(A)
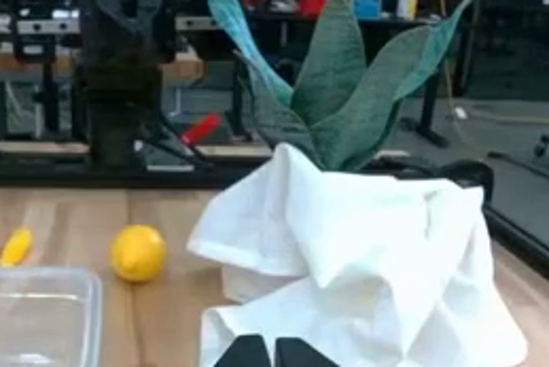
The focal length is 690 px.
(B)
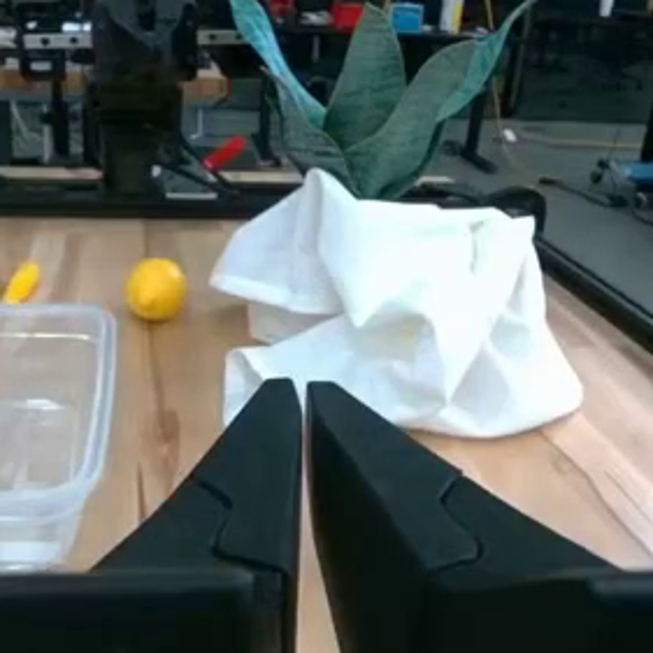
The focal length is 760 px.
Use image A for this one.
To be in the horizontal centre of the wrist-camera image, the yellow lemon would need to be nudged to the right.
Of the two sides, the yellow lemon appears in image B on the left.
